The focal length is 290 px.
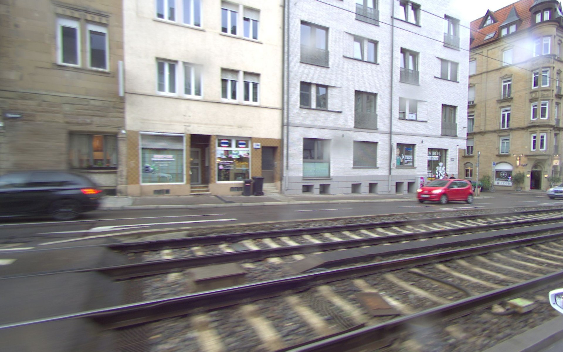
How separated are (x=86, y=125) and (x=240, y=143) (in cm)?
739

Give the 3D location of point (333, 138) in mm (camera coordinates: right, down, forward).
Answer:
(3319, -2570, 19290)

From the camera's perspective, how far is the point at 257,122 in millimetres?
16912

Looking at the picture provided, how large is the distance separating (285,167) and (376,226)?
378 inches

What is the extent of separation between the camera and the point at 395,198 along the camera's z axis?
61.1ft

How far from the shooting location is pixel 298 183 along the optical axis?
1817 centimetres

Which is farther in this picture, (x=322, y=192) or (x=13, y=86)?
(x=322, y=192)

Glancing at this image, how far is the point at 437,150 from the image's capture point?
24700 millimetres

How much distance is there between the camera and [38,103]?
1224 centimetres

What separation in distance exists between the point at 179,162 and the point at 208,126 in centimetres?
240

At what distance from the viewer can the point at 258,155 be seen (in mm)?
16963

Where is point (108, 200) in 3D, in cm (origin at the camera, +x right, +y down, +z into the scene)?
(-553, 68, 912)

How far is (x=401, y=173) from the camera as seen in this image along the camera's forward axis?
2240 cm

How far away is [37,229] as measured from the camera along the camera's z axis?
7.07m

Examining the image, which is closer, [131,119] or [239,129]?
[131,119]

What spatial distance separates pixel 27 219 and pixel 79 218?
1.30 meters

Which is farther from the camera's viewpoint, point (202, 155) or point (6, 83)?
point (202, 155)

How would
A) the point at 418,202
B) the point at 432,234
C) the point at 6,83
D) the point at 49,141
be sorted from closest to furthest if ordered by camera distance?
the point at 432,234, the point at 6,83, the point at 49,141, the point at 418,202

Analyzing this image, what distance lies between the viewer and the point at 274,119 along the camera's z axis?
17363mm

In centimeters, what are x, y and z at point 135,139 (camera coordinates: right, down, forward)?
(-719, -181, 1399)

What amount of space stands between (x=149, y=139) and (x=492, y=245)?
46.9 ft

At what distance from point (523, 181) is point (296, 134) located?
32.5 meters

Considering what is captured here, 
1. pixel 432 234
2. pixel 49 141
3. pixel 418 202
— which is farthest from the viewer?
pixel 418 202
